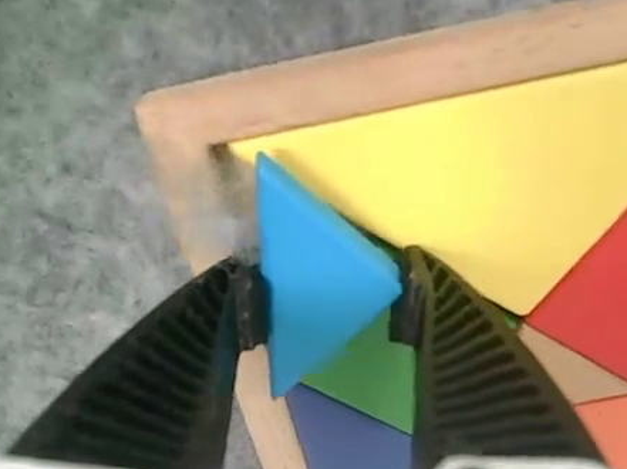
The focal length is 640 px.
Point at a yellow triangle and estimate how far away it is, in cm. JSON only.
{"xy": [504, 179], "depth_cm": 12.0}
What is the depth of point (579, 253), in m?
0.128
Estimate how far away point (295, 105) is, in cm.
11.4
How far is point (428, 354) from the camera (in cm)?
9.6
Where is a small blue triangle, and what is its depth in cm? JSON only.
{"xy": [330, 279], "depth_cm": 11.2}
